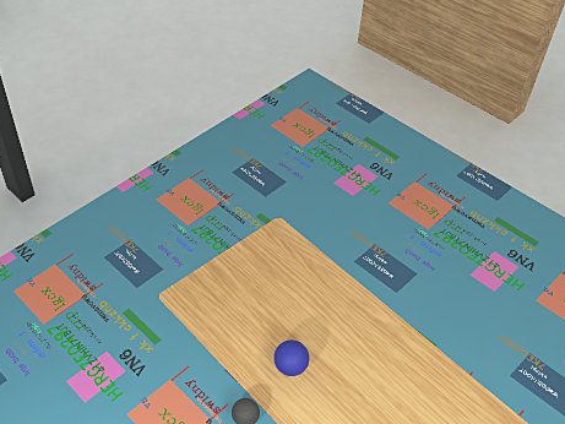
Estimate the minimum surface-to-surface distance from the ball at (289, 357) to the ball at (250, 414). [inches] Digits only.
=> 2.6
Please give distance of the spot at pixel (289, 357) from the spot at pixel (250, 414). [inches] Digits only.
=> 4.3
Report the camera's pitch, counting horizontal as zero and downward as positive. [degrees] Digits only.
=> 47
